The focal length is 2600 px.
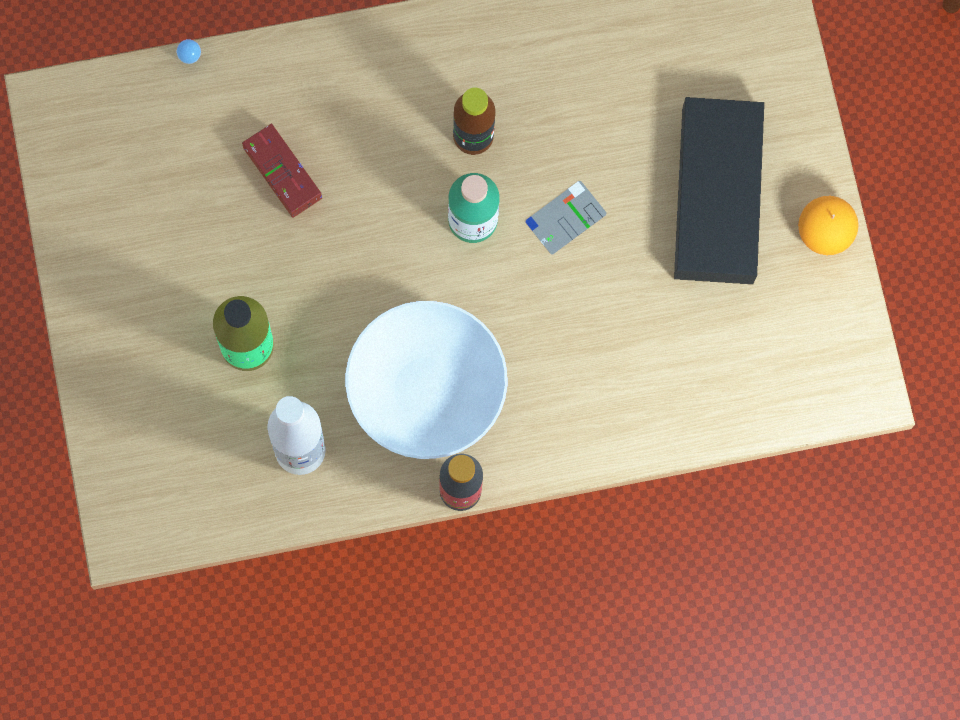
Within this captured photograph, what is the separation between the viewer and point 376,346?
307.8 cm

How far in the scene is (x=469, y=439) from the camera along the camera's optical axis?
3.042 m

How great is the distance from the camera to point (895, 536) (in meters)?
3.856

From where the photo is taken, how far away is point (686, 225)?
310.0 cm

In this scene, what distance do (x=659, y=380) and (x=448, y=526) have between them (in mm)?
821

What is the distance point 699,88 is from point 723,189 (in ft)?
0.493

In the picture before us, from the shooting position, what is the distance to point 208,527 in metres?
3.052

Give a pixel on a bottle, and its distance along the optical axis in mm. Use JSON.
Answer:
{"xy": [461, 482], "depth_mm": 2934}

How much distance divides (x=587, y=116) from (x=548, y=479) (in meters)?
0.454

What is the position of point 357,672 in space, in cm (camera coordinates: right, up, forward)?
(-17.9, -45.7, 379.7)

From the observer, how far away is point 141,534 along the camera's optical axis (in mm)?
3049

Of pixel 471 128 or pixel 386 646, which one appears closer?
pixel 471 128

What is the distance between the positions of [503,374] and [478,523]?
836mm

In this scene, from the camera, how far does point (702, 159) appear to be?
311.9 centimetres

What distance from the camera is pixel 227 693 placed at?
3787 millimetres

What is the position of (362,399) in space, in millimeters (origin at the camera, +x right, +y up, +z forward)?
(-139, -47, 3061)

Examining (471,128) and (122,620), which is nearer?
(471,128)
